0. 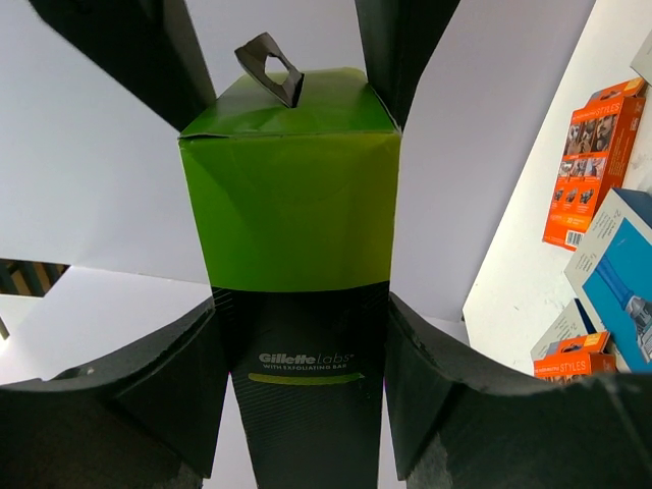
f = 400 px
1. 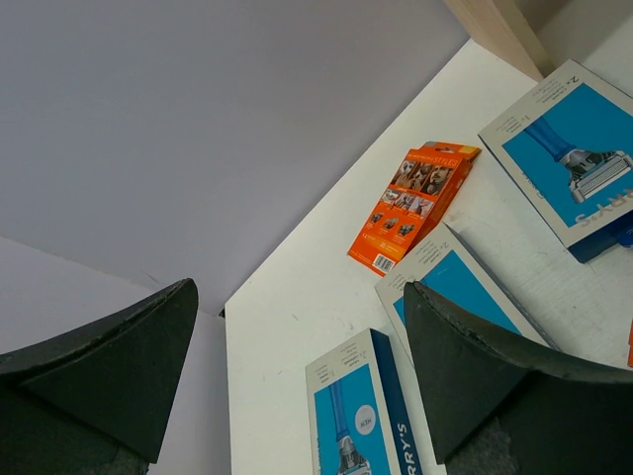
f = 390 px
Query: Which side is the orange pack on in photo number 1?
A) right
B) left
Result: A
